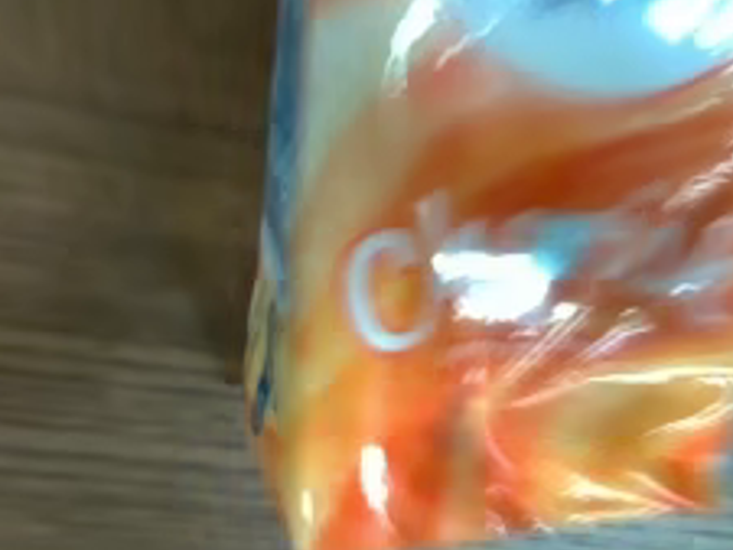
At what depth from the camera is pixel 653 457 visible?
109 mm

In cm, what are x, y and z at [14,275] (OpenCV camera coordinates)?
(-3.8, 0.0, 11.3)

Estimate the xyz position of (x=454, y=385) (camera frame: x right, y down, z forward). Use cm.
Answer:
(0.8, 1.0, 9.8)

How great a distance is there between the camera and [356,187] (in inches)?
3.44

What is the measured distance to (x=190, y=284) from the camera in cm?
11.9

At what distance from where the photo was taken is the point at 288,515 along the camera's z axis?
10.1cm

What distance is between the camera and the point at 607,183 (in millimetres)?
92

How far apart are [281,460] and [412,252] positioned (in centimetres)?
2.4

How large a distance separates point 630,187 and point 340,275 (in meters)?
0.027

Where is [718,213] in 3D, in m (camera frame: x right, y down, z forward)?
(0.032, -0.006, 0.096)

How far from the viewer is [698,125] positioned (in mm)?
91

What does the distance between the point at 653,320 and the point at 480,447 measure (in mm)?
20

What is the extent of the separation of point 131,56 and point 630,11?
5.0cm

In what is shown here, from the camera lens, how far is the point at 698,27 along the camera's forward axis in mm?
87

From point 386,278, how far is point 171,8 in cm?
3.7

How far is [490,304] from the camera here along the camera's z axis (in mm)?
95

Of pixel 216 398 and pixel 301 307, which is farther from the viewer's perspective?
pixel 216 398

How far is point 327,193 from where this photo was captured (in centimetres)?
8.8

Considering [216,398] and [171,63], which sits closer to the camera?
[171,63]

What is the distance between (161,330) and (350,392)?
0.034 m
